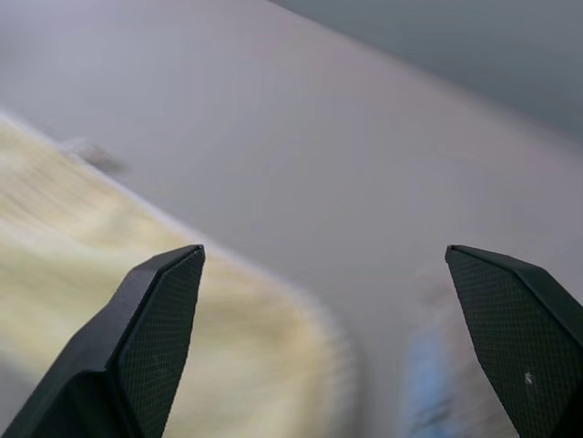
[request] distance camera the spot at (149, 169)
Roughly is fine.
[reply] 27 cm
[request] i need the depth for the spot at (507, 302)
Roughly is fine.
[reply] 8 cm
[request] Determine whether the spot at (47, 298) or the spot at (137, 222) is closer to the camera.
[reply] the spot at (47, 298)
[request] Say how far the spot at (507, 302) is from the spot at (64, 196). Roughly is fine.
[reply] 25 cm
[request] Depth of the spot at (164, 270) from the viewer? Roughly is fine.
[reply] 8 cm
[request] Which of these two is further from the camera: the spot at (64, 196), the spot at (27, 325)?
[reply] the spot at (64, 196)
